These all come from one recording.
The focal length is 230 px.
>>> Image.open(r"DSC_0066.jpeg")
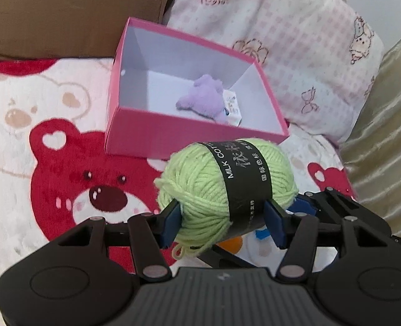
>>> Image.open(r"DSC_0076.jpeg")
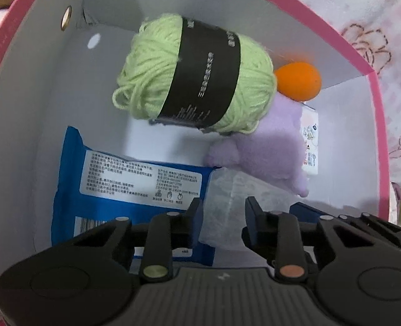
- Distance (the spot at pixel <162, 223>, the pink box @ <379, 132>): 0.219 m
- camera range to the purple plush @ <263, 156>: 0.193 m
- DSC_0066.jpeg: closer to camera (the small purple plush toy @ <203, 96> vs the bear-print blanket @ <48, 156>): The bear-print blanket
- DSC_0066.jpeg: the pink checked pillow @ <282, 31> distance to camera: 0.440 m
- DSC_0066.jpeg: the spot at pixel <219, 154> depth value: 0.143 m
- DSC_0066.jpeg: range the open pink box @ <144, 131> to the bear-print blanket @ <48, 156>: 0.148 m
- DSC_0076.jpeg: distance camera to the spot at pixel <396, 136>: 0.272 m
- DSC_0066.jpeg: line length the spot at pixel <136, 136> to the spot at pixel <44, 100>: 0.184 m
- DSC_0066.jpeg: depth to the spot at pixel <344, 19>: 0.418 m
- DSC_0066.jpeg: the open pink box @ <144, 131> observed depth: 0.290 m
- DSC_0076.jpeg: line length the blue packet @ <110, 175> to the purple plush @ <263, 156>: 0.123 m
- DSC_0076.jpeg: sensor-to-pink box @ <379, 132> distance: 0.181 m
